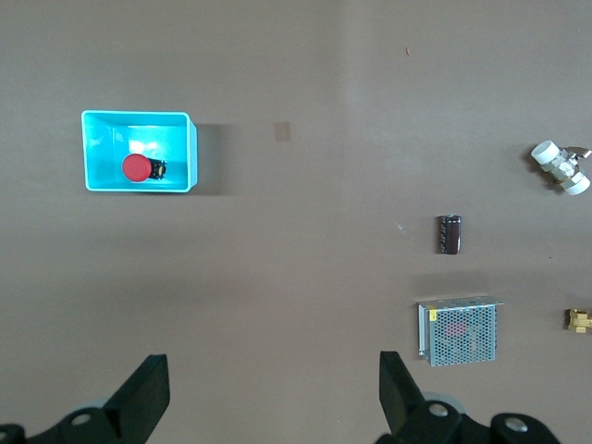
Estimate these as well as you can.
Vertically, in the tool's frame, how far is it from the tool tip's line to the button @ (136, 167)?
up by 11.3 cm
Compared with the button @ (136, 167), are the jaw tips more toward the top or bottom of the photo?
bottom
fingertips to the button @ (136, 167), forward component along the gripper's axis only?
approx. 33.4 cm
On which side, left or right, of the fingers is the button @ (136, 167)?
left
